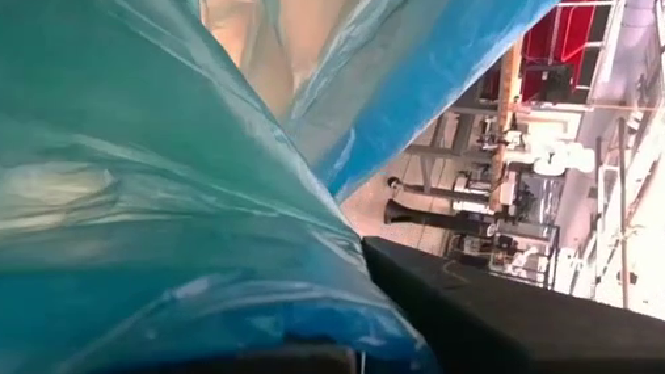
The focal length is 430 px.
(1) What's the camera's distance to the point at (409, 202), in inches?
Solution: 166.7 in.
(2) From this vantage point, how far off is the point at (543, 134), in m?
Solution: 3.317 m.
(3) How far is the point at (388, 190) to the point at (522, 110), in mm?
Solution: 1340 mm.
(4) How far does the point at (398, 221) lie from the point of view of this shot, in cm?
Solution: 415.7 cm.
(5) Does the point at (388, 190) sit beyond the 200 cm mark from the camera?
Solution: Yes.
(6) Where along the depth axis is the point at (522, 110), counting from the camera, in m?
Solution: 3.428 m.
